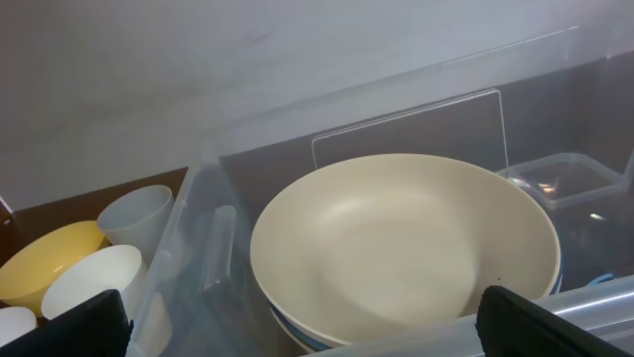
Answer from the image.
Forward distance along the gripper's axis, fingertips to the yellow bowl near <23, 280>?
(A) 4.5 inches
(B) 6.5 inches
(C) 9.4 inches
(D) 3.1 inches
(C) 9.4 inches
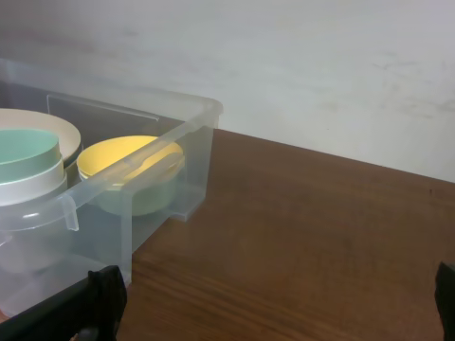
Forward distance along the gripper's axis, fingertips to the yellow bowl near <112, 150>?
(A) 30.8 inches
(B) 12.0 inches
(C) 19.2 inches
(B) 12.0 inches
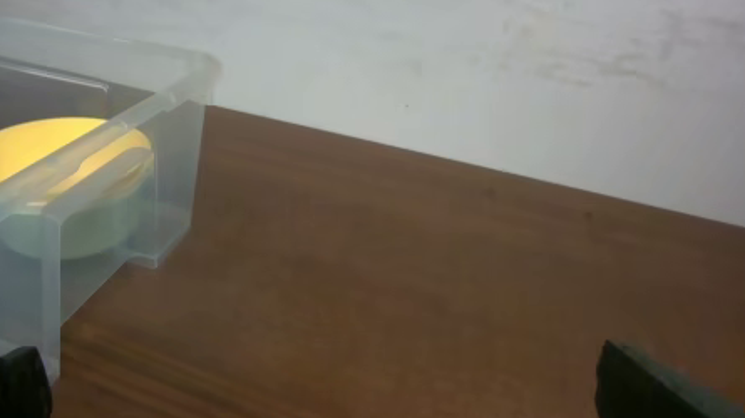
Forward distance along the gripper's axis, fingertips to the yellow bowl near <22, 144>?
(A) 11.8 inches
(B) 18.6 inches
(C) 29.4 inches
(D) 46.5 inches
(A) 11.8 inches
